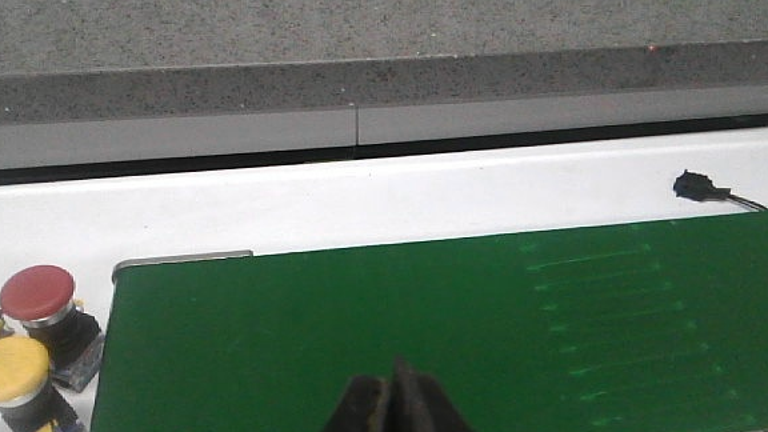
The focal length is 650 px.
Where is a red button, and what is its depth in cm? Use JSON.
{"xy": [36, 291], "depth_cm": 35.9}
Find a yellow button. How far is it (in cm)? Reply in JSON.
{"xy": [7, 371], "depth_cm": 32.4}
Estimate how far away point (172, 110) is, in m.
0.500
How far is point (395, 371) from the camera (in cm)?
12.5
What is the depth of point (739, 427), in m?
0.320
